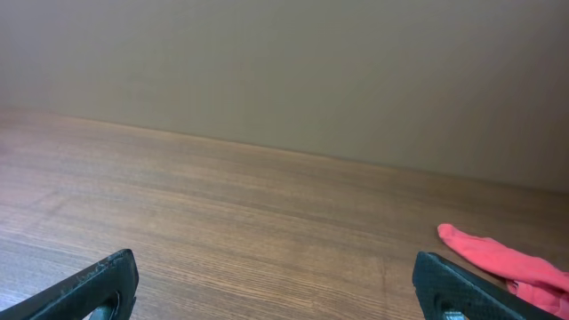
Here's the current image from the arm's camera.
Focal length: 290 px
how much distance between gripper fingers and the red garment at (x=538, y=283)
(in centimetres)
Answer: 38.2 cm.
